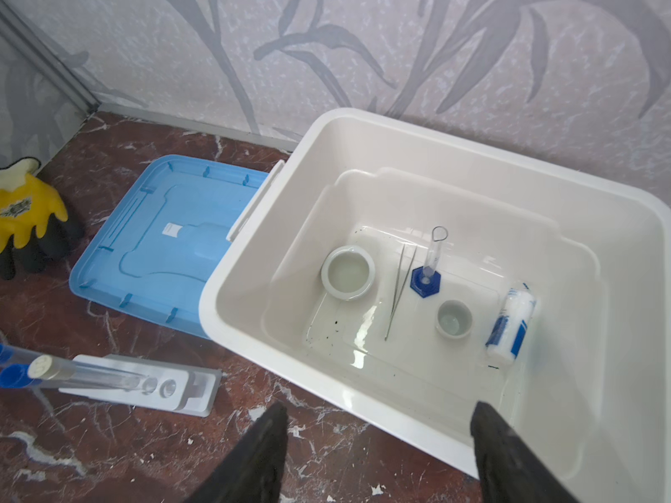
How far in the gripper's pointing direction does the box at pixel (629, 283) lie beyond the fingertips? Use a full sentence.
Moving straight along its axis, the tool tip reaches the level of the box at pixel (629, 283) after 13.8 centimeters.
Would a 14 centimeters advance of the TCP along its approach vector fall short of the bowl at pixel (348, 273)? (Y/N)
Y.
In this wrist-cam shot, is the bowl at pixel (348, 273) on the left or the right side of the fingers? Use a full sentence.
The lateral correction needed for the bowl at pixel (348, 273) is to the left.
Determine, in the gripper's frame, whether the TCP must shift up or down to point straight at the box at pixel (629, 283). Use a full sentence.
In the gripper frame, pointing straight at the box at pixel (629, 283) requires the gripper to move down.
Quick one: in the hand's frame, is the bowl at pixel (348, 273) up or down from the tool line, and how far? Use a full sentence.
In the tool frame, the vertical correction needed to align with the bowl at pixel (348, 273) is 11.0 centimeters down.
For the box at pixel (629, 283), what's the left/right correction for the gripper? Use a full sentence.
The off-center distance of the box at pixel (629, 283) from the gripper centerline is 21.6 centimeters to the right.
